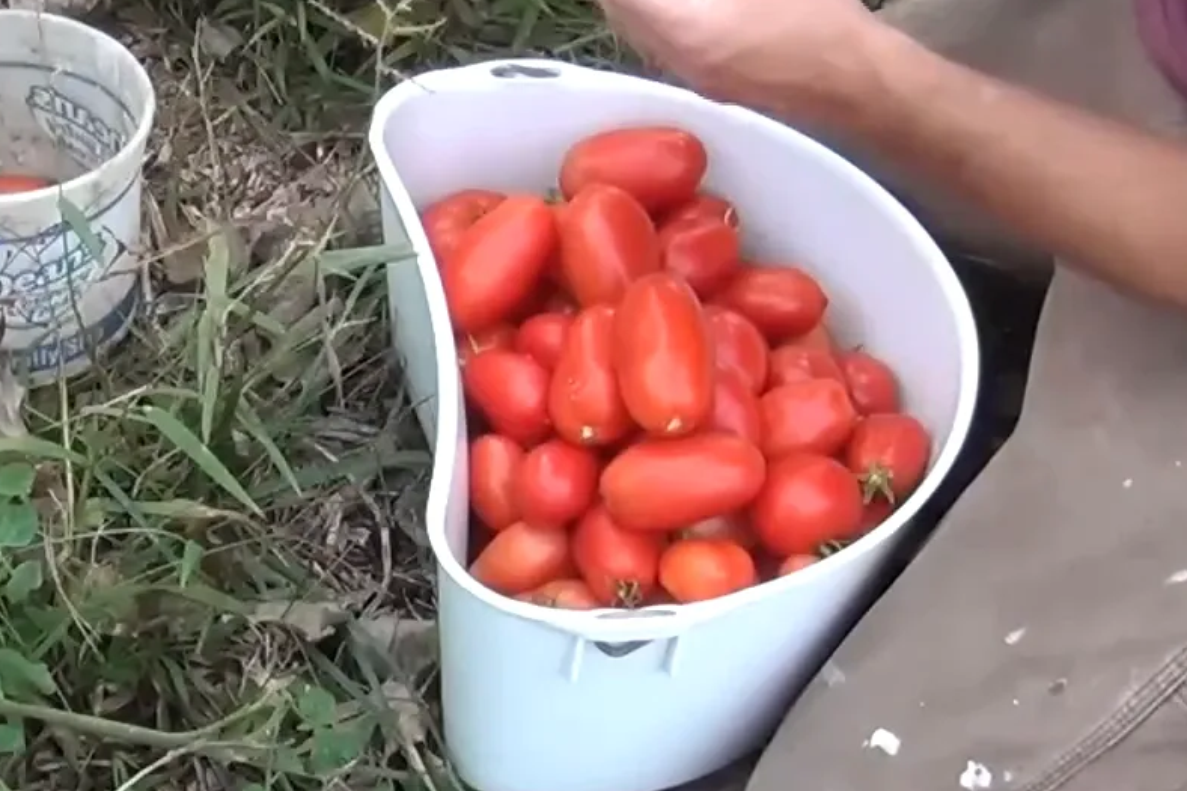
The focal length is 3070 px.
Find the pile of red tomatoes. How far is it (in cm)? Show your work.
Pixel: (654, 387)
Edges: (481, 192), (811, 562)
Apparent span = √((811 − 481)² + (562 − 192)²) = 496 px
True span ≈ 29.4 cm
Distance from the camera = focal length × true span / apparent span = 3070 × 29.4 / 496 = 182.0 cm
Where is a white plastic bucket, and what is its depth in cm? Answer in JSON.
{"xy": [654, 654], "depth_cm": 170.9}
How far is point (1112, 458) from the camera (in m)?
1.724
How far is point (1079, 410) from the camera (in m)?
1.752
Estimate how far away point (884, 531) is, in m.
1.728
